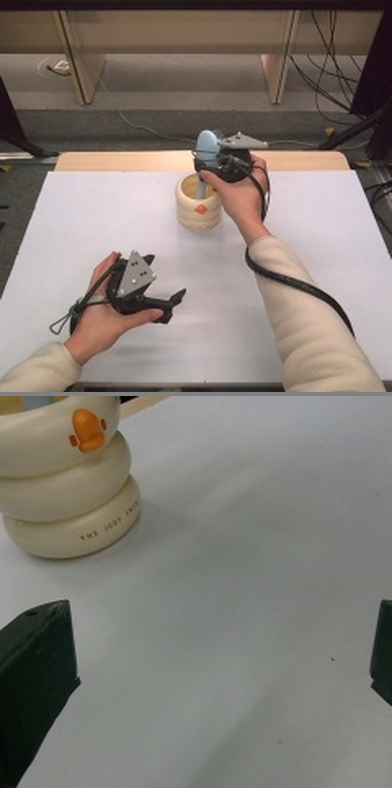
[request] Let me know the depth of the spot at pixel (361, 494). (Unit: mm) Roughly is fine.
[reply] Approximately 280 mm
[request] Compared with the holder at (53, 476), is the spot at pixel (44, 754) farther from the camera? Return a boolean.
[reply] False
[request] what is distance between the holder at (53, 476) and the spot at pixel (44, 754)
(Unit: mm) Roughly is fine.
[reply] Approximately 154 mm
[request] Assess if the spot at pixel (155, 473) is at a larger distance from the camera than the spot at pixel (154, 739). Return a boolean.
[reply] True
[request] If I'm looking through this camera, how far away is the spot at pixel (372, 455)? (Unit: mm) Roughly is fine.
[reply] Approximately 318 mm
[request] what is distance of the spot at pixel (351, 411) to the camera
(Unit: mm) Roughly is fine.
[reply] Approximately 385 mm
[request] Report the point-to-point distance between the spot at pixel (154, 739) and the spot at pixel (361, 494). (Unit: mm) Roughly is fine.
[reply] Approximately 239 mm
